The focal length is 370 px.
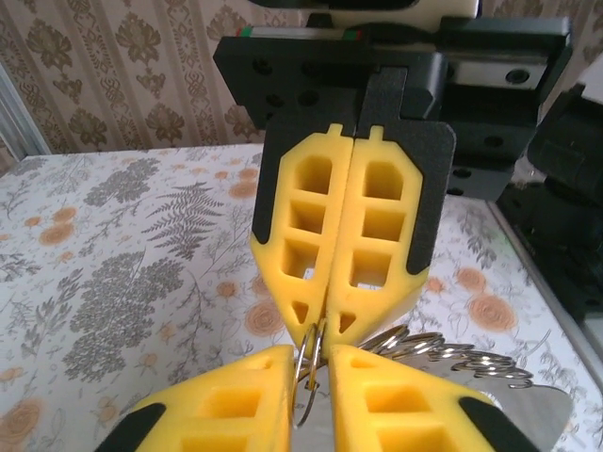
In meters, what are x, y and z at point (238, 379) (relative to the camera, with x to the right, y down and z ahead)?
(-0.013, 0.030, 0.072)

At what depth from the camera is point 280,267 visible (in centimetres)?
10.5

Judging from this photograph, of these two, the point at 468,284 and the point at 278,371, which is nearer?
the point at 278,371

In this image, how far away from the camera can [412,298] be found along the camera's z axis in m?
0.101

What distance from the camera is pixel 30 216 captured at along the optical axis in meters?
0.487

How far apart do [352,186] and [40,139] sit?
2.504 feet

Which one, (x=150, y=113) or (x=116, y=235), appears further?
(x=150, y=113)

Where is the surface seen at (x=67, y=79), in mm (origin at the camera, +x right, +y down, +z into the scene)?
(-390, -242, 597)

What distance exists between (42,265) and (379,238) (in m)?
0.446

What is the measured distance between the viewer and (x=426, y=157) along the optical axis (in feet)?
0.312

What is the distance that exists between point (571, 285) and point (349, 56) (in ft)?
1.120

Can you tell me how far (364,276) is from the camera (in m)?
0.112

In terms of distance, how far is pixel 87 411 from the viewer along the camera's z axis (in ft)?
0.919

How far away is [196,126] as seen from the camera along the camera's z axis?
2.120 feet

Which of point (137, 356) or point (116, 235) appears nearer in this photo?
point (137, 356)

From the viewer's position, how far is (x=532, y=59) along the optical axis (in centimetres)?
10.1

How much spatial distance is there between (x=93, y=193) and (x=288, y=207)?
512 mm

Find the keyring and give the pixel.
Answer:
(306, 395)
